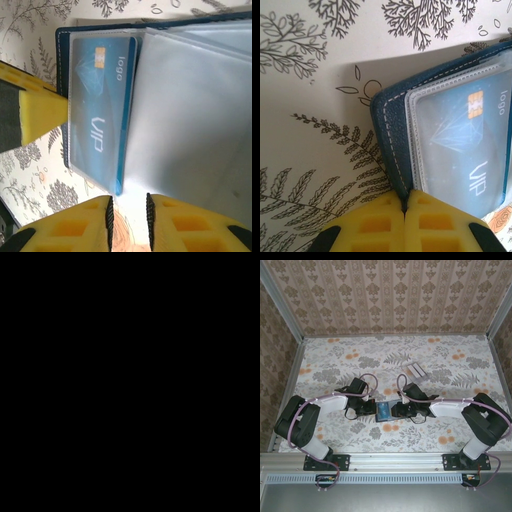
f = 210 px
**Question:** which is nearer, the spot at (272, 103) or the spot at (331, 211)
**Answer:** The spot at (272, 103), by the look of it.

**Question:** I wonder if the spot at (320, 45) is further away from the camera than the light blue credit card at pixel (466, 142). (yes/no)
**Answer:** no

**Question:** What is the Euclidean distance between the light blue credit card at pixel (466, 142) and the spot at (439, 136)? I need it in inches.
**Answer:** I'd say 0.7 inches.

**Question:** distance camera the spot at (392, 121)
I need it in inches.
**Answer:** Depth: 2.8 inches.

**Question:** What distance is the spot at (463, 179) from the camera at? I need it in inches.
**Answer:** Somewhere near 3.9 inches.

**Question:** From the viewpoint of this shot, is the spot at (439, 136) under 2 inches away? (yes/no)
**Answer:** no

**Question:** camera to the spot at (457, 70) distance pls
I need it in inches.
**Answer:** 3.2 inches or so.

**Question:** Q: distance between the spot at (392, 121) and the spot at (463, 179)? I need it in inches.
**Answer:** Approximately 2.1 inches.

